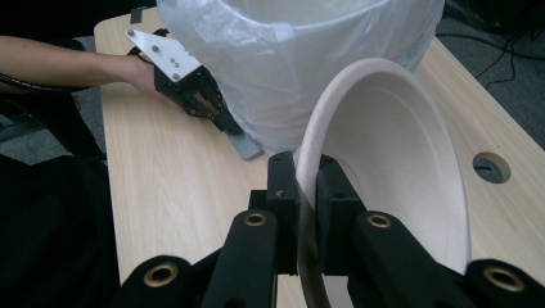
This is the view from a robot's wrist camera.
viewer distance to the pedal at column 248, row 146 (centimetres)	40.4
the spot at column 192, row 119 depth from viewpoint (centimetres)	44.6
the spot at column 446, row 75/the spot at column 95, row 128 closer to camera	spot at column 446, row 75
